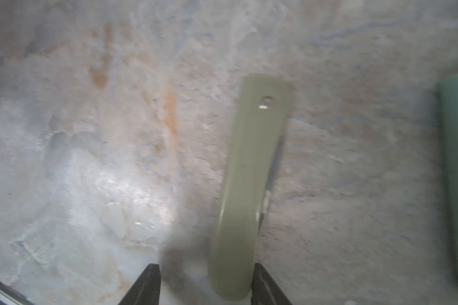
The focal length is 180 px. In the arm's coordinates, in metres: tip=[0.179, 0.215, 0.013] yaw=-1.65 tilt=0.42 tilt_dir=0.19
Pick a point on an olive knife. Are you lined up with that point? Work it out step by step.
Olive knife: pixel (252, 170)
Where the gripper would land: (205, 267)
Error right in the image: about 0.023 m
Error up in the image: about 0.050 m
Image right, in the arm's axes = (cos(yaw), sin(yaw)) = (cos(-1.65), sin(-1.65)) = (-0.079, -0.997)
Image up, in the arm's axes = (-sin(yaw), cos(yaw)) = (0.997, -0.079)
Move = error right * image right + error up * image up = 0.023 * (-0.079, -0.997) + 0.050 * (0.997, -0.079) = (0.048, -0.027) m
New position = tip + move = (0.179, 0.215) + (0.048, -0.027) = (0.227, 0.188) m
Distance to move = sqrt(0.048^2 + (-0.027)^2) = 0.055 m
Lined up (within 0.02 m)? 0.055 >= 0.02, so no
